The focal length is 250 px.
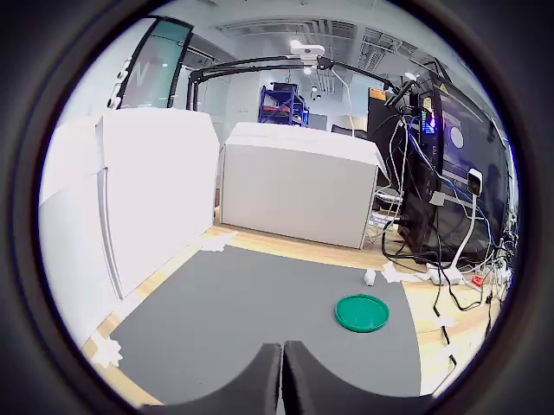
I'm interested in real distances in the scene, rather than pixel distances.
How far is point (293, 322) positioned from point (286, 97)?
4.30 meters

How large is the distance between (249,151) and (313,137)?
0.469 feet

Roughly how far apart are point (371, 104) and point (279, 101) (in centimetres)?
379.8

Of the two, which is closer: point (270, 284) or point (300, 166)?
point (270, 284)

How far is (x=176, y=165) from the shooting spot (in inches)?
14.95

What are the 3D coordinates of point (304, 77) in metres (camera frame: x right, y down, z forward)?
(0.546, -3.056, 4.565)

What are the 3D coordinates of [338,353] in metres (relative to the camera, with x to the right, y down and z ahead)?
(0.070, 0.165, 0.233)

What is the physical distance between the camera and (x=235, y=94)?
155.04 inches

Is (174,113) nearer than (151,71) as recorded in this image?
Yes

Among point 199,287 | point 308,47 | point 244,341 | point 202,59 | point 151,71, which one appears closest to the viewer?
point 244,341

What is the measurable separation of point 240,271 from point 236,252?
65 mm

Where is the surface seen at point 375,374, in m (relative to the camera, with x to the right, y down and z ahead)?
(0.110, 0.185, 0.185)

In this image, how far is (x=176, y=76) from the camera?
2.15 m

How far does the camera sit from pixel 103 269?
0.689ft

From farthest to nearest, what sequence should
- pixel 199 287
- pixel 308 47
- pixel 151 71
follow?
pixel 151 71
pixel 308 47
pixel 199 287

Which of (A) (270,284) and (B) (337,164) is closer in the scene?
(A) (270,284)

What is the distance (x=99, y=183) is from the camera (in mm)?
197

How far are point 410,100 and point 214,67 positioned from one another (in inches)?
22.03

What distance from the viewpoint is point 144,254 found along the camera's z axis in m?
0.32

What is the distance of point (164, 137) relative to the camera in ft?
1.08

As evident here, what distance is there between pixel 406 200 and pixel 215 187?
19.84 inches

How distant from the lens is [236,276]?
38.5 cm

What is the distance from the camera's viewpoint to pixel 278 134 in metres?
0.53
